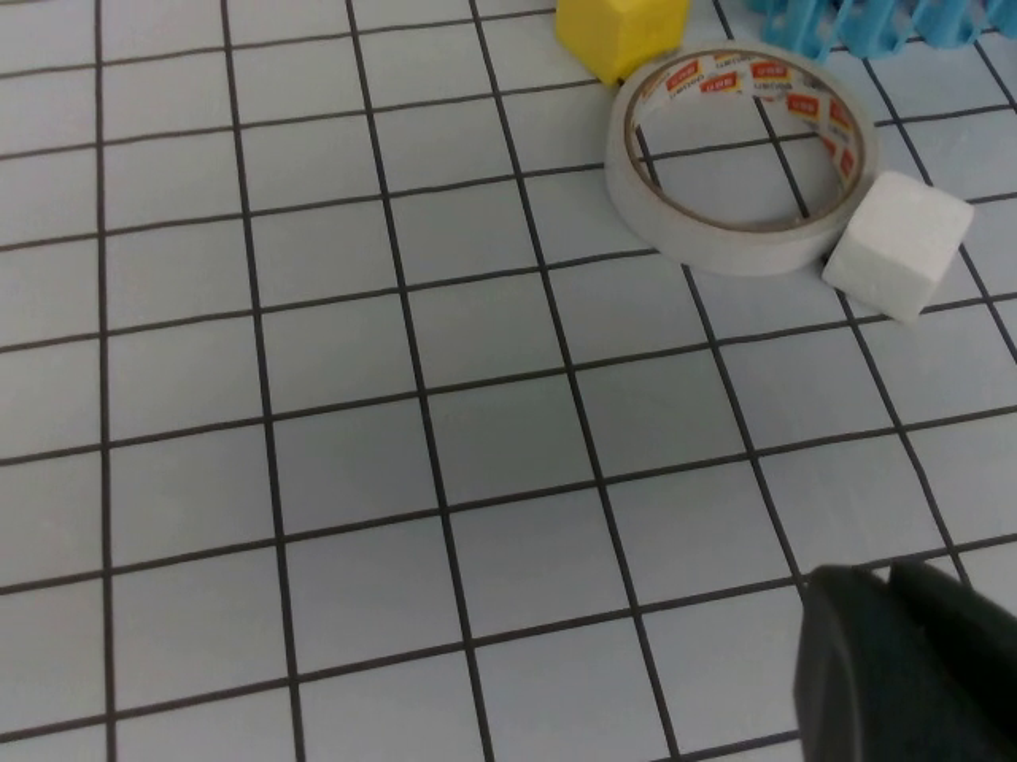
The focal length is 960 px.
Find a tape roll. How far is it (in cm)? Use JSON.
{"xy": [760, 70], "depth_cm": 37.3}
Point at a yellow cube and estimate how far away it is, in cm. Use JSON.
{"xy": [612, 35], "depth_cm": 36.2}
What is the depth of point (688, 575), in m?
0.289
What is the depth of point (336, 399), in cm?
31.4
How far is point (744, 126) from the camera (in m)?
0.376
